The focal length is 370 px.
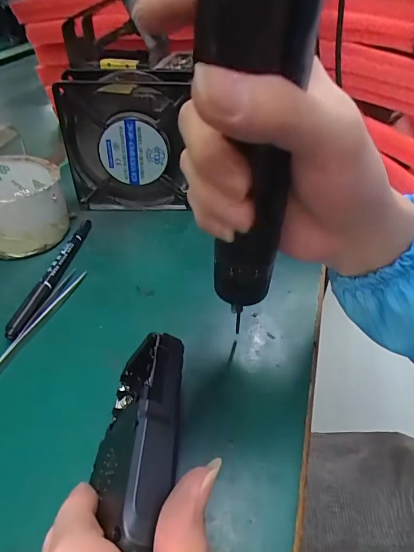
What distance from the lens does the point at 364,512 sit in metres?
0.306

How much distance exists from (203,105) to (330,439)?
0.352 meters

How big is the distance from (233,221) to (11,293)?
222 millimetres

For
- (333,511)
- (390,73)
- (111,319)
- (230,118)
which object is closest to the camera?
(230,118)

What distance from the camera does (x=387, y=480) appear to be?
321 mm

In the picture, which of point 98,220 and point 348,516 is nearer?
point 348,516

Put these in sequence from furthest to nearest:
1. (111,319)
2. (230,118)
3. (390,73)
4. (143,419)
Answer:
(390,73)
(111,319)
(143,419)
(230,118)

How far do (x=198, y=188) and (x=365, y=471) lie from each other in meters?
0.302

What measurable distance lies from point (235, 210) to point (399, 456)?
31.3cm

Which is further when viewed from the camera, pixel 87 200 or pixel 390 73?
pixel 390 73

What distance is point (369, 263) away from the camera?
209mm

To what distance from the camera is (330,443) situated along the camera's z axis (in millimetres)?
362

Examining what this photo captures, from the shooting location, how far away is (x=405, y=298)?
209 mm

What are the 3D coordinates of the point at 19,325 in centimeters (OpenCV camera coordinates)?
(-12.9, 3.4, 25.8)

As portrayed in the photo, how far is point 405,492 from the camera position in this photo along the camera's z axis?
1.034ft

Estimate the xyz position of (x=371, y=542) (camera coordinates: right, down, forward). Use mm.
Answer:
(132, 212, 298)

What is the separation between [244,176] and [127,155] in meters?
0.221

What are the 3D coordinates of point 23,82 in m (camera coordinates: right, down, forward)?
(-0.349, -0.368, 0.712)

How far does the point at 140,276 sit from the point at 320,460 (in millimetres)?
231

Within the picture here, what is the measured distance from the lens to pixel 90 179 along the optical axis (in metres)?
0.366

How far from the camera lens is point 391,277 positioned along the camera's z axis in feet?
0.679

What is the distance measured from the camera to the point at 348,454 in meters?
0.349
